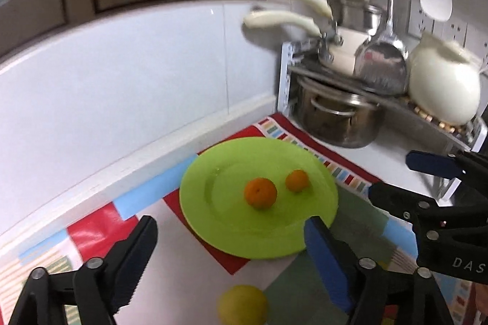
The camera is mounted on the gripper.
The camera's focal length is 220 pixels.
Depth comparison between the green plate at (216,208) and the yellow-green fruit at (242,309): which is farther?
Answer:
the green plate
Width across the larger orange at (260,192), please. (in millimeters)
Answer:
roughly 43 mm
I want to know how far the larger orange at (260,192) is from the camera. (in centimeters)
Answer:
roughly 27.5 cm
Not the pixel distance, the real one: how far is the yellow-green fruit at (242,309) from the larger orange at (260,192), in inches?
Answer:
roughly 5.8 in
